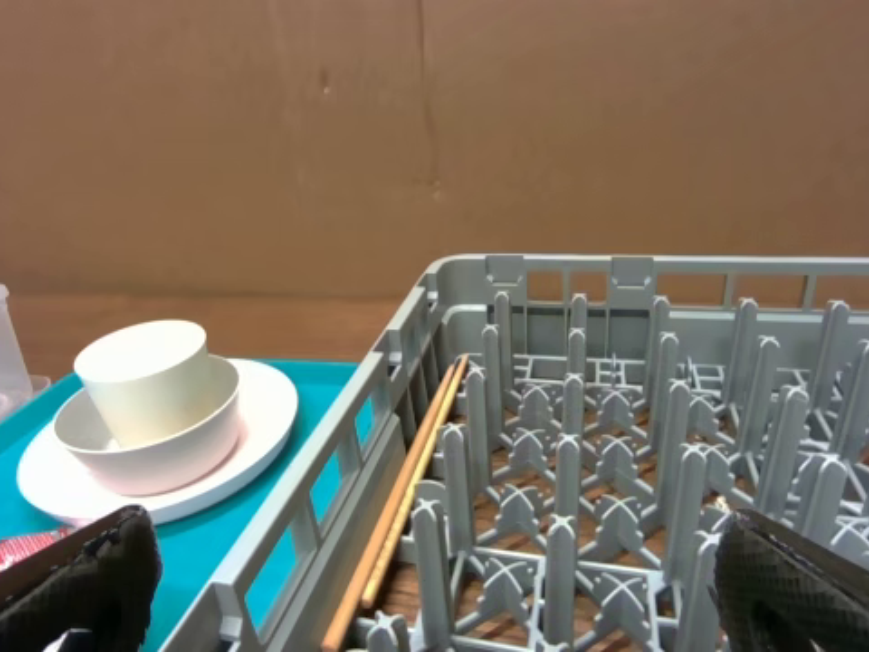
**Question:** Should the TCP slide left or right to align with the dish rack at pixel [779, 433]?
**Answer:** Right

**Question:** Along the approach axis only, how far from the fingertips to the thin wooden stick at pixel [406, 473], in cm?
**Answer:** 20.9 centimetres

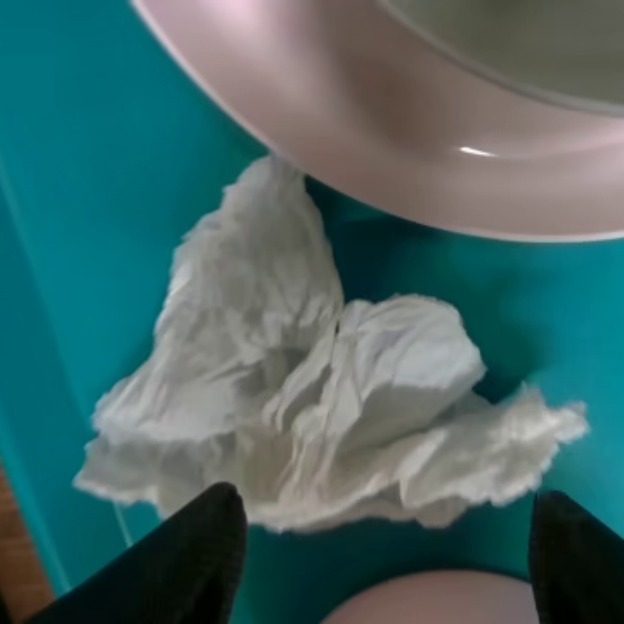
**Question:** Should the TCP slide left or right to align with the napkin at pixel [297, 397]?
**Answer:** Left

**Question:** Along the approach axis only, how far from the fingertips to the napkin, in cm?
**Answer:** 3.6 centimetres

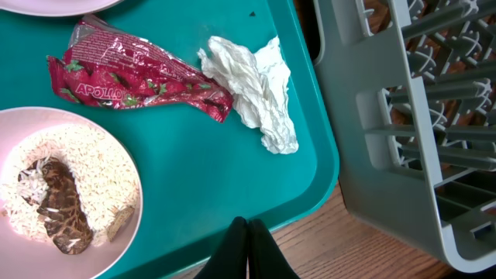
**Question:** Should the TCP slide left or right to align with the bowl at pixel [32, 259]?
**Answer:** Left

**Question:** Along the approach axis only, how far from the fingertips to the bowl at pixel [32, 259], in cm?
**Answer:** 4.9 centimetres

